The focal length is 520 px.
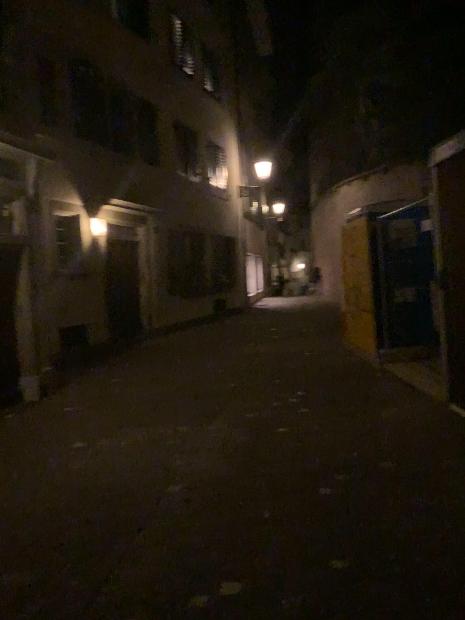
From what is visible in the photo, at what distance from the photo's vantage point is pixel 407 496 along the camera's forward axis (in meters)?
3.30

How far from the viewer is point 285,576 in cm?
257

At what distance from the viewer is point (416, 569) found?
2.54m

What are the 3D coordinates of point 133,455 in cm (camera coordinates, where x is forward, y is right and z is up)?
(435, -82, -128)

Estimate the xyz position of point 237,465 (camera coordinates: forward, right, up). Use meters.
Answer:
(4.03, 0.05, -1.26)

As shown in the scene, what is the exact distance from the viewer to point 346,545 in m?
2.81

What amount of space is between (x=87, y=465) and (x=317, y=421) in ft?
7.06

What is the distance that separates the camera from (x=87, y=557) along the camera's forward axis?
2875 millimetres

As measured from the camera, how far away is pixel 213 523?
10.4 feet

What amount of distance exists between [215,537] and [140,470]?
1228 mm

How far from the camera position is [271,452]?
13.9 feet

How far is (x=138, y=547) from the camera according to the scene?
2.95m

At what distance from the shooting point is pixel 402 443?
4.22 metres

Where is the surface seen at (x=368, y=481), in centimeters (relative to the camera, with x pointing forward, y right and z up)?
(355, 94, -123)
